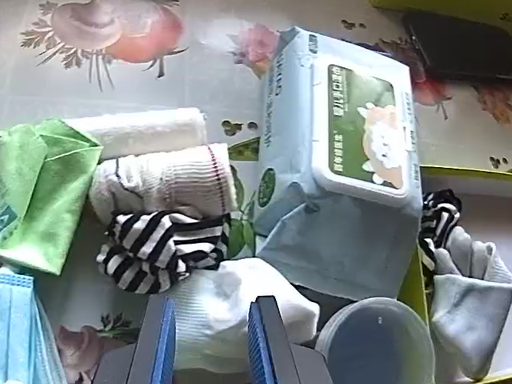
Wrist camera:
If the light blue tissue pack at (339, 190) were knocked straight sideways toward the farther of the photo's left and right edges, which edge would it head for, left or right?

left

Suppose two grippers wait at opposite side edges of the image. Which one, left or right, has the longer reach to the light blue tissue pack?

left

